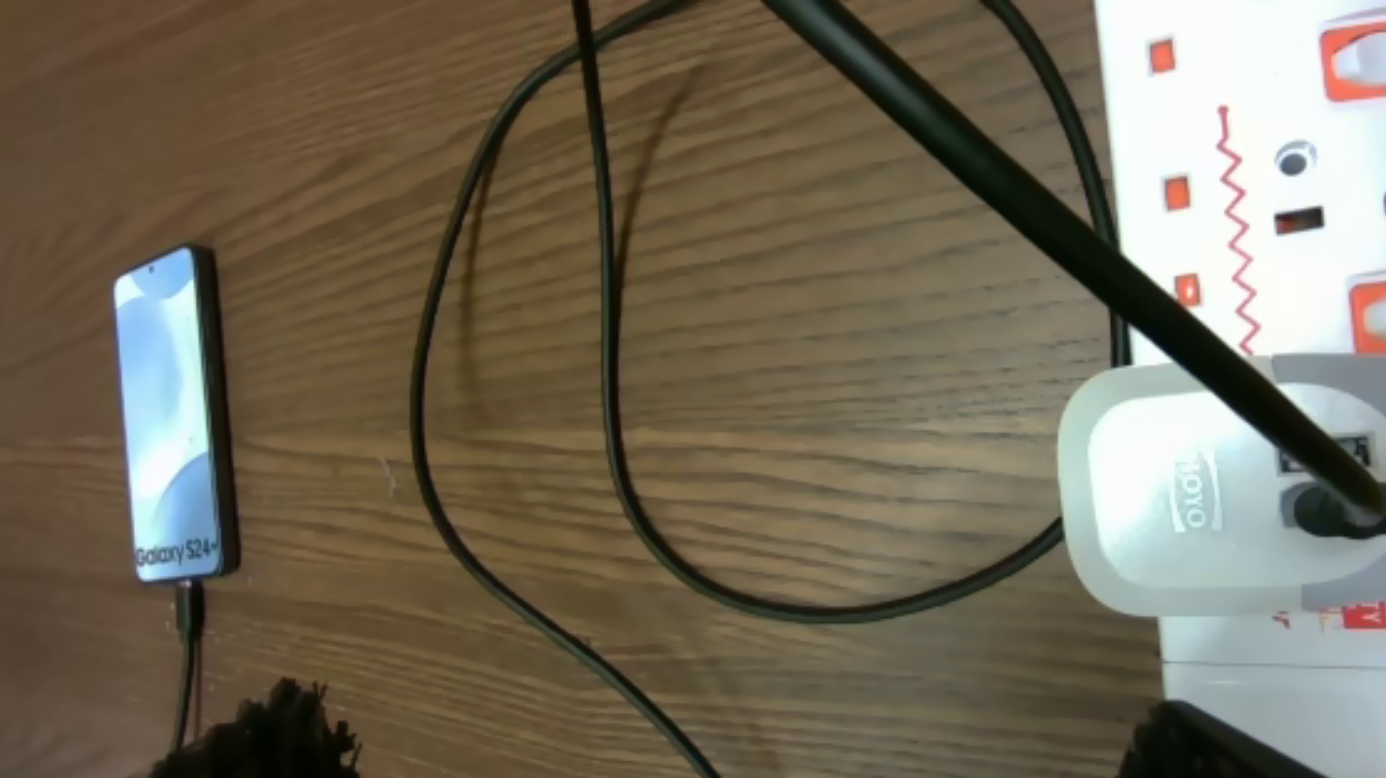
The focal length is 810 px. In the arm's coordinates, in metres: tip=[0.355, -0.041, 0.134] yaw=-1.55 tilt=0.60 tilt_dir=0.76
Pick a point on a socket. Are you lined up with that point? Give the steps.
Socket: pixel (1307, 150)
Where the gripper would land if it went straight down: (970, 571)
Error right in the image ≈ 0.074 m
Error up in the image ≈ 0.098 m
Image right, in the arm's axes = (cos(yaw), sin(yaw)) = (cos(-1.55), sin(-1.55)) = (0.021, -1.000)
Image up, in the arm's axes = (-sin(yaw), cos(yaw)) = (1.000, 0.021)
Move = error right * image right + error up * image up = 0.074 * (0.021, -1.000) + 0.098 * (1.000, 0.021) = (0.100, -0.072) m
New position = tip + move = (0.355, -0.041) + (0.100, -0.072) = (0.455, -0.113) m
Length of the move = sqrt(0.100^2 + (-0.072)^2) = 0.123 m
Lined up (within 0.02 m)? 0.123 >= 0.02, so no
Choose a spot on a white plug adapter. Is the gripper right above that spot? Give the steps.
White plug adapter: pixel (1195, 485)
Where the gripper would land if it went straight down: (970, 571)
Error right in the image ≈ 0.051 m
Error up in the image ≈ 0.028 m
Image right, in the arm's axes = (cos(yaw), sin(yaw)) = (cos(-1.55), sin(-1.55)) = (0.021, -1.000)
Image up, in the arm's axes = (-sin(yaw), cos(yaw)) = (1.000, 0.021)
Move = error right * image right + error up * image up = 0.051 * (0.021, -1.000) + 0.028 * (1.000, 0.021) = (0.029, -0.050) m
New position = tip + move = (0.355, -0.041) + (0.029, -0.050) = (0.384, -0.091) m
Length of the move = sqrt(0.029^2 + (-0.050)^2) = 0.058 m
Lined up (within 0.02 m)? 0.058 >= 0.02, so no
